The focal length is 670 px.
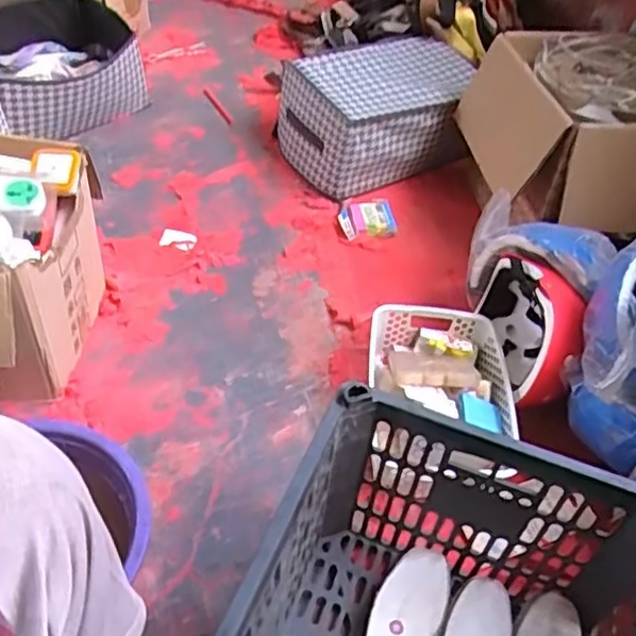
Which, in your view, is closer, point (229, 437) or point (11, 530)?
point (11, 530)

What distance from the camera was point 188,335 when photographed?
1107 millimetres

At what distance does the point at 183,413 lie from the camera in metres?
0.99

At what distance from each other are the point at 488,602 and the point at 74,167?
0.79 m

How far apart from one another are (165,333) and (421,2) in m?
1.01

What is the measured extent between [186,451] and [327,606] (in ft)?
0.95

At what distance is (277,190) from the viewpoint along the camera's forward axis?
1416 mm

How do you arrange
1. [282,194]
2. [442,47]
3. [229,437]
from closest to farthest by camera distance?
[229,437]
[282,194]
[442,47]

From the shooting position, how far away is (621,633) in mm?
663

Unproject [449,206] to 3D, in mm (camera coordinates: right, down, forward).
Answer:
(283, -239, 1451)

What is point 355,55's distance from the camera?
58.27 inches

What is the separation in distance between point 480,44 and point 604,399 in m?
1.03

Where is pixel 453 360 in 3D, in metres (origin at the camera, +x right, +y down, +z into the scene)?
(0.207, 0.064, 1.030)

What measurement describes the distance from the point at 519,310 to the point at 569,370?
0.20 meters

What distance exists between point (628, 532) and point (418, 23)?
4.346ft

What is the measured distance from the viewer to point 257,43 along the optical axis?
194.0 cm

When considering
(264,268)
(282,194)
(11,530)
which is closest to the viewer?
(11,530)

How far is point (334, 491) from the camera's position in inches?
30.22

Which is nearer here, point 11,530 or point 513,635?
point 11,530

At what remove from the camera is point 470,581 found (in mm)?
785

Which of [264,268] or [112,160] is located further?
[112,160]

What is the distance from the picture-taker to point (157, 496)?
2.891 ft

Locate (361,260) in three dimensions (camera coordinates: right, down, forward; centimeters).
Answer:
(8.2, -11.1, 129.1)
